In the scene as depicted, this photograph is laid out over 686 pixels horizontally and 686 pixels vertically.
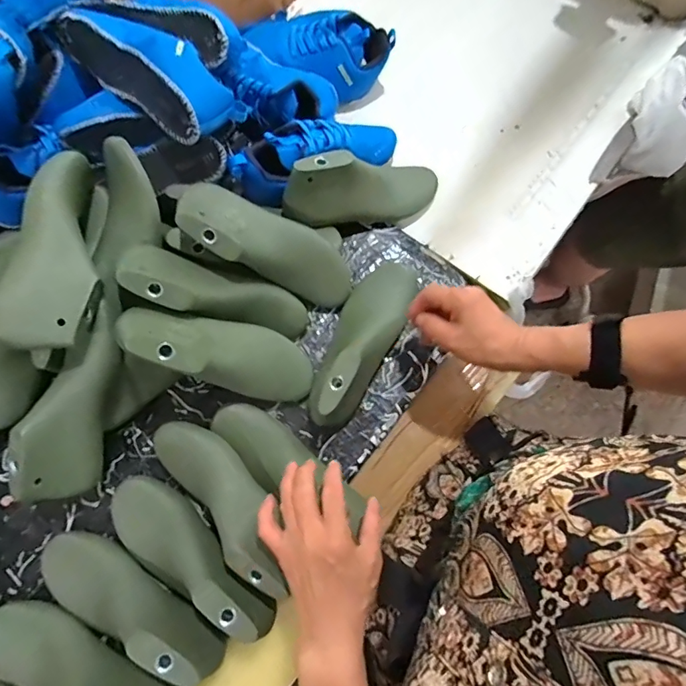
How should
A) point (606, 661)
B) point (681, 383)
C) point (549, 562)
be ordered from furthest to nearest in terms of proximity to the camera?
1. point (681, 383)
2. point (549, 562)
3. point (606, 661)

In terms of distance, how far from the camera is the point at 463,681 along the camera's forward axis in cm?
22.0

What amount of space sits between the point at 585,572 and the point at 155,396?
18.69 inches

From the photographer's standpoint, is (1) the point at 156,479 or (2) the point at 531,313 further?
(2) the point at 531,313

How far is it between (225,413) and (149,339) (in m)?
0.142

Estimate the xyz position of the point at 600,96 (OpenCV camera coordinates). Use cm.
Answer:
(38.1, -36.5, 69.4)

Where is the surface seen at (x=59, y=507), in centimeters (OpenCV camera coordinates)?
(-31.0, 17.9, 51.3)

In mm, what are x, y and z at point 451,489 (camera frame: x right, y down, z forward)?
(97, 131, 419)

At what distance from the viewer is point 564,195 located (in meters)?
0.644

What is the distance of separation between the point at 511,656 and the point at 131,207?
1.625 feet

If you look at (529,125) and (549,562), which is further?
(529,125)

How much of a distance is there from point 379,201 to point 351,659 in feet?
1.601

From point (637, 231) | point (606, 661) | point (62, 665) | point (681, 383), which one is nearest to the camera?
point (606, 661)

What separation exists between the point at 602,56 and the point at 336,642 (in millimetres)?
863

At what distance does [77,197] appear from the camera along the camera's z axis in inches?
18.92

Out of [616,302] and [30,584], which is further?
[616,302]

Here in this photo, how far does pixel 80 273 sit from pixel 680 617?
0.494 meters

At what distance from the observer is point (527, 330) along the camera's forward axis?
1.416ft

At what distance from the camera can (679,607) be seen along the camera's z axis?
165 millimetres

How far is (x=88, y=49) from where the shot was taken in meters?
0.525

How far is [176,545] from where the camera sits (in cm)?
45.1

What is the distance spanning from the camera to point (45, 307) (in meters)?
0.431

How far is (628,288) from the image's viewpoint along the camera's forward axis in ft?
4.371
